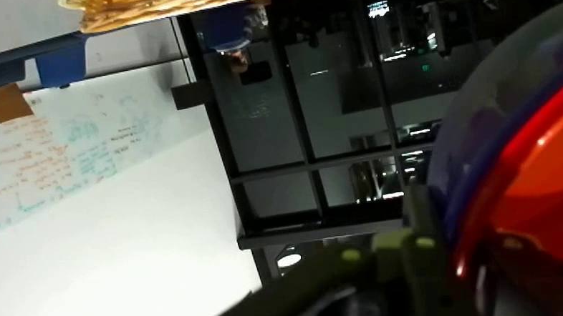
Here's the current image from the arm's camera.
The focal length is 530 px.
Pixel x=194, y=45 vs pixel x=122, y=309: how much deeper into the scene is the first in m? Just the number.
Answer: 1.31
Give the depth of pixel x=301, y=157 relative to the camera. [m] Just the number.
Answer: 6.09
Depth estimate for pixel x=221, y=268, please. [m] Just the number.
Answer: 5.83
How far are pixel x=211, y=304 and pixel x=221, y=268 from each other in m? Just the number.
Answer: 0.40
Between pixel x=122, y=309 and pixel x=301, y=157, what's the distance in m? Just the number.
Answer: 2.51
